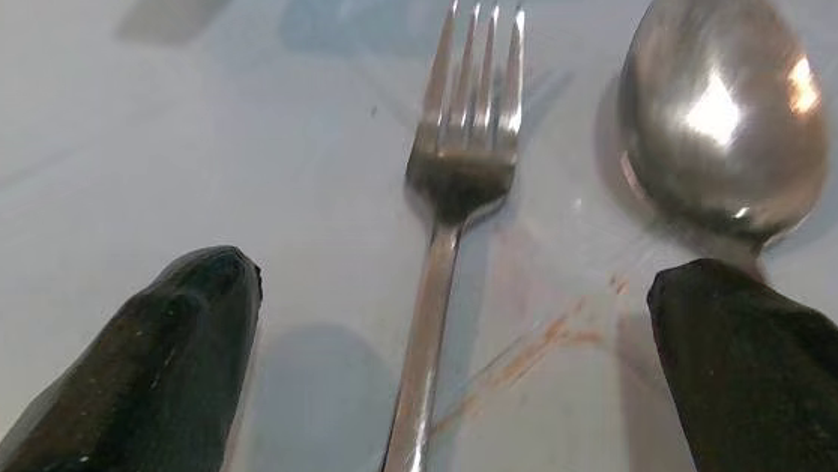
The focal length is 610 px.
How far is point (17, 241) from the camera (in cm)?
13.1
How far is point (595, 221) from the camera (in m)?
0.123
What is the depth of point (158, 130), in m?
0.151
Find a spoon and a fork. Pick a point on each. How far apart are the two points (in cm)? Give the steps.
Spoon: pixel (721, 99), depth ≈ 11.9 cm
Fork: pixel (460, 170), depth ≈ 13.1 cm
Gap in the image plane ≈ 5.1 cm
Depth gap = 13.1 - 11.9 = 1.2 cm
Total distance = √(gap in the image plane² + depth gap²) = √(5.1² + 1.2²) = 5.2 cm
